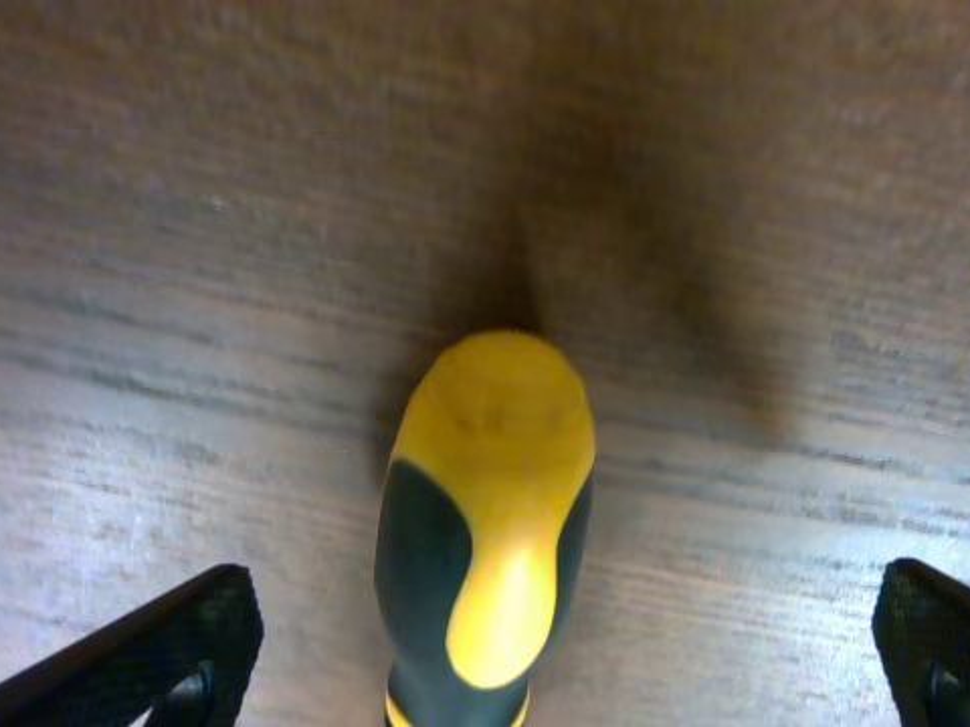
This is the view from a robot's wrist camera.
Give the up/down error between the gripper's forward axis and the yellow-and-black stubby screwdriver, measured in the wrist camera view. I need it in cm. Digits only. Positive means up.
2.2
